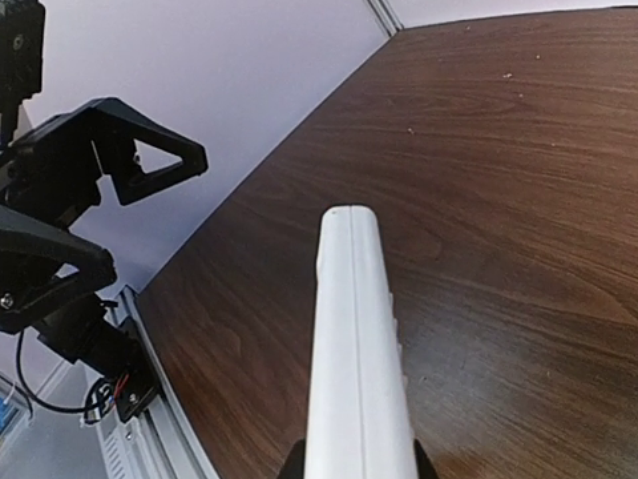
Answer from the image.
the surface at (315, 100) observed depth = 825 mm
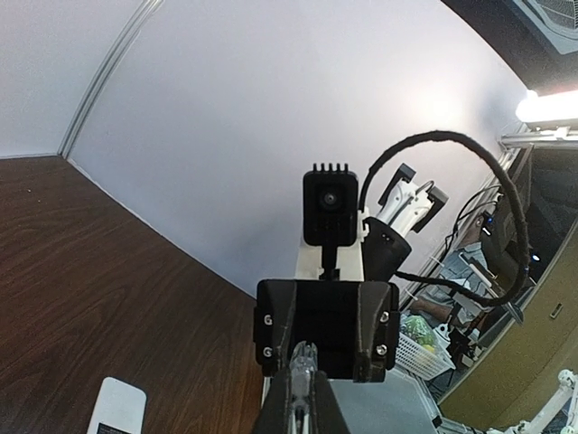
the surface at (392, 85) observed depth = 673 mm
